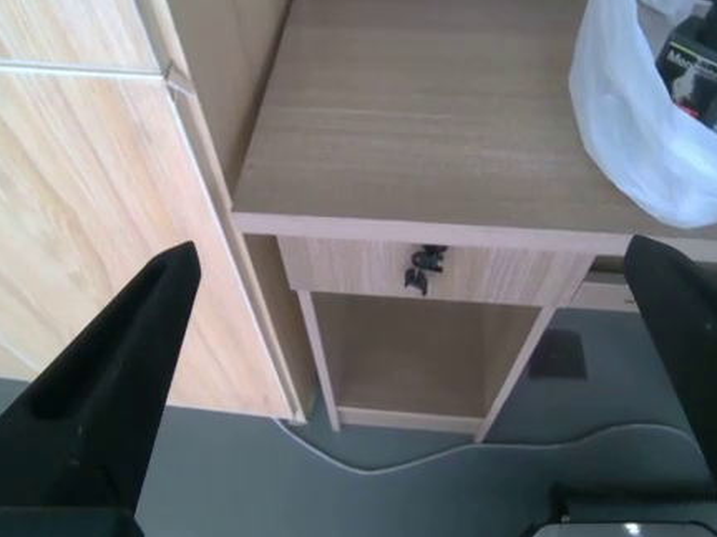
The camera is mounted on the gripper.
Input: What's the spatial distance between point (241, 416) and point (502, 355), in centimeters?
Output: 53.7 centimeters or so.
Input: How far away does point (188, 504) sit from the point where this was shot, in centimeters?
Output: Estimated at 98.5 centimeters.
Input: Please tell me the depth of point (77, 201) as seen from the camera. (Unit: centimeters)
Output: 51.3 centimeters, roughly.
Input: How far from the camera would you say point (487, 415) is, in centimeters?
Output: 90.0 centimeters, roughly.
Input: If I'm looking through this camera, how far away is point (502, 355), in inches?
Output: The camera is 31.9 inches from point (502, 355).
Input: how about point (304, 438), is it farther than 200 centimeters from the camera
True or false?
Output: false
